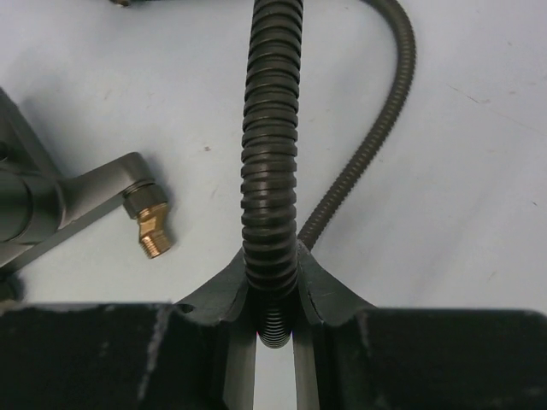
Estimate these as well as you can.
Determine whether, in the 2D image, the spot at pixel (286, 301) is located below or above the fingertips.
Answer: In the 2D image, the spot at pixel (286, 301) is below the fingertips.
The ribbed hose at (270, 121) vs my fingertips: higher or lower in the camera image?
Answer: The ribbed hose at (270, 121) is higher in the camera image.
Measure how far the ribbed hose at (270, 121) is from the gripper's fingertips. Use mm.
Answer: Distance is 74 millimeters.
